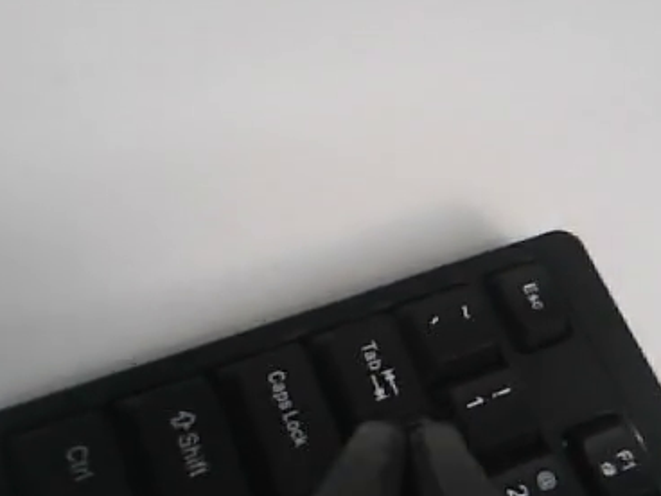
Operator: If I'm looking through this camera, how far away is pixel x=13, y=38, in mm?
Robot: The depth is 221mm.
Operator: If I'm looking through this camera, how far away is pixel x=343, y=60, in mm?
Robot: The depth is 234mm.
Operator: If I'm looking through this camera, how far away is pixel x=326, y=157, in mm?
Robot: The depth is 219mm.
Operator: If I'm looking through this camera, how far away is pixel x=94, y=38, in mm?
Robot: The depth is 224mm.
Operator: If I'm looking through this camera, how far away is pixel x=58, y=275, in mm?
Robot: The depth is 195mm.
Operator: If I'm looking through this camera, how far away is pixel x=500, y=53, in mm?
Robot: The depth is 244mm.
